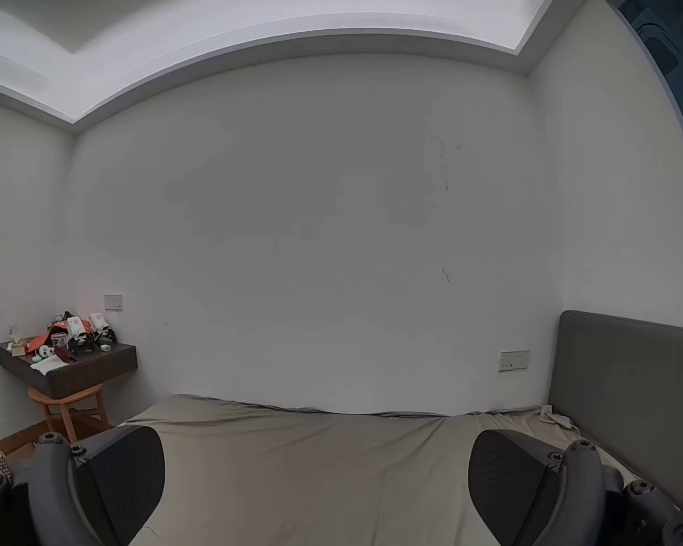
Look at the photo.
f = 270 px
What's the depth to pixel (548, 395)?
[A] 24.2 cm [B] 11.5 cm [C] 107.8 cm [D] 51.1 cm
[C]
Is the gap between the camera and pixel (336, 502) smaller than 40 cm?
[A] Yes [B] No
[B]
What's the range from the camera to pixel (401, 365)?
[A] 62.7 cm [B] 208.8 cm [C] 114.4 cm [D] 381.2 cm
[C]
